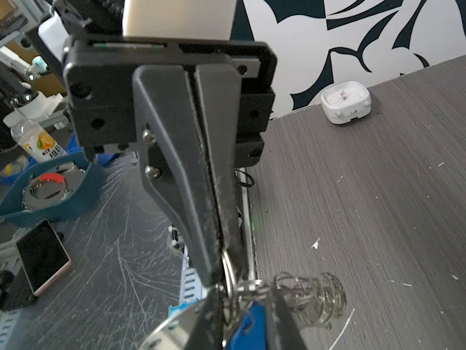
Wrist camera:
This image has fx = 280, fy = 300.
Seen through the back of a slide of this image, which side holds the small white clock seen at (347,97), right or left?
Left.
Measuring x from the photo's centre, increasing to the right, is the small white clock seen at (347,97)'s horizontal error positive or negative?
Positive.
